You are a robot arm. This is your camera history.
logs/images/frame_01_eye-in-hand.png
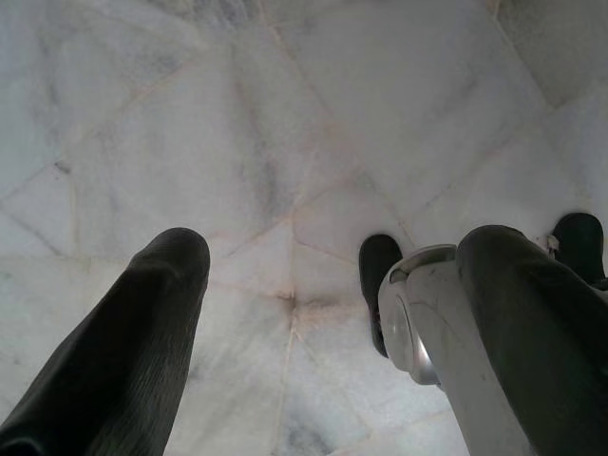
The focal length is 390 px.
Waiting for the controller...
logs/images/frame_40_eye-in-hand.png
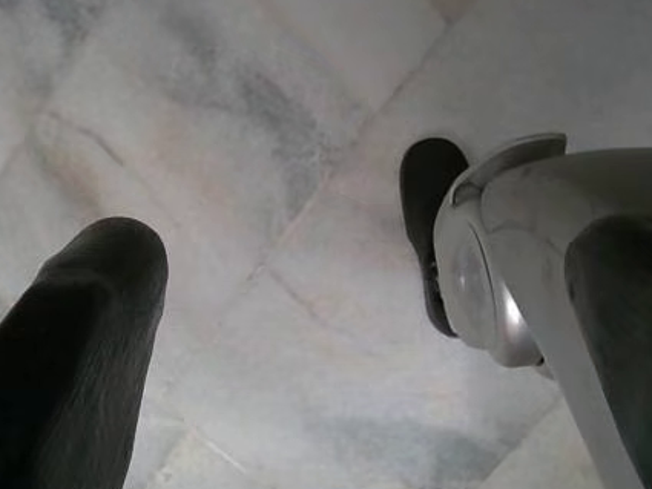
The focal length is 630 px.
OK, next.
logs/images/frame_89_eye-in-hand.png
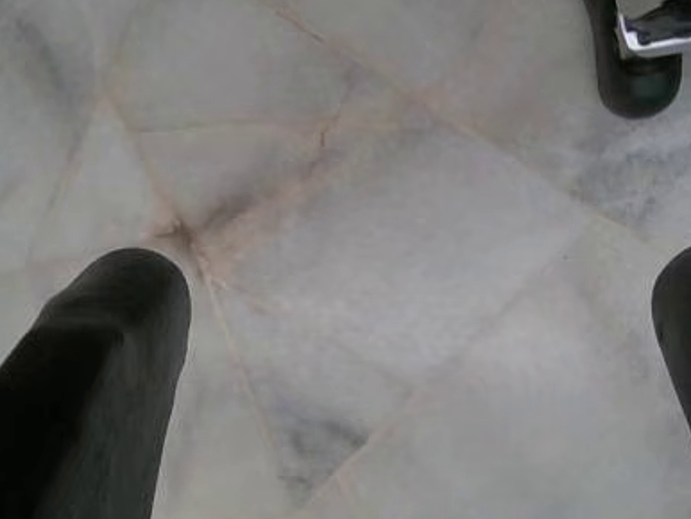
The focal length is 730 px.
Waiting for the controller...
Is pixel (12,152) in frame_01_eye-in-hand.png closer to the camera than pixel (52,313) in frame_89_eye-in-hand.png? No
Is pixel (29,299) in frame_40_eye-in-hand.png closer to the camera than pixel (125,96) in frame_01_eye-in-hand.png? Yes
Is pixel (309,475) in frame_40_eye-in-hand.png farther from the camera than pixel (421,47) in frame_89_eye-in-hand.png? Yes
